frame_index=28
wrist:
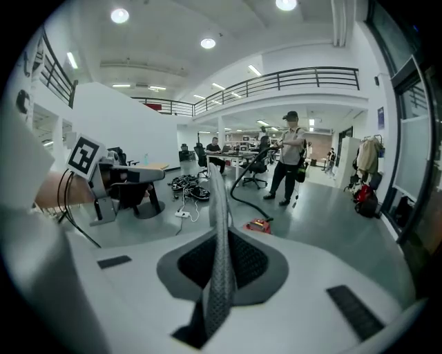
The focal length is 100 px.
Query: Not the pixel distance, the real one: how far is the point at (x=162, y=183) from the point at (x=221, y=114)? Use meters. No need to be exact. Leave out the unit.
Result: 3.9
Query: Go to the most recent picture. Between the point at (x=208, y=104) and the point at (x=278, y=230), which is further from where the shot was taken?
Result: point at (x=208, y=104)
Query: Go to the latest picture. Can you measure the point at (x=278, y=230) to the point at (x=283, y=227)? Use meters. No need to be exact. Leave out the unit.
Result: 0.1
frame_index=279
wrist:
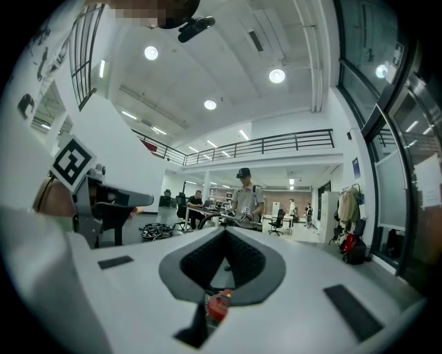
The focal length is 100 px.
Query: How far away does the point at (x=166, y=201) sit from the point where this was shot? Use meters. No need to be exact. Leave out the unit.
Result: 6.2
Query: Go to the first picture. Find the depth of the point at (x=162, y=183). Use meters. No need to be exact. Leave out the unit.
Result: 2.9
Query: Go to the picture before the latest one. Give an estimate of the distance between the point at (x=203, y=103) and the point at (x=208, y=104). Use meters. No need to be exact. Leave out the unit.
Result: 0.4
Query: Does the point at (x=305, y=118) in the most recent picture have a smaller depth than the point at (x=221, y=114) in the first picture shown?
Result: yes
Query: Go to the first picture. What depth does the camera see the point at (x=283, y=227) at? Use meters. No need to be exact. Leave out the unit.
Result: 1.2
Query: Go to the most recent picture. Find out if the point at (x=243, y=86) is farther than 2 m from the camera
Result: yes
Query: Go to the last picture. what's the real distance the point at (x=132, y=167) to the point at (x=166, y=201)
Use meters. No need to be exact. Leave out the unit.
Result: 3.9
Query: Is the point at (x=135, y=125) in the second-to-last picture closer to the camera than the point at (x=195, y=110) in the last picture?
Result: yes
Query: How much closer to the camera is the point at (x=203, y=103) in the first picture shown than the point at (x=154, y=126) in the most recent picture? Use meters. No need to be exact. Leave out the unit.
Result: 1.4
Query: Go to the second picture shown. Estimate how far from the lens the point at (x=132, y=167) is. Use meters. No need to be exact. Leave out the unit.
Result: 3.0
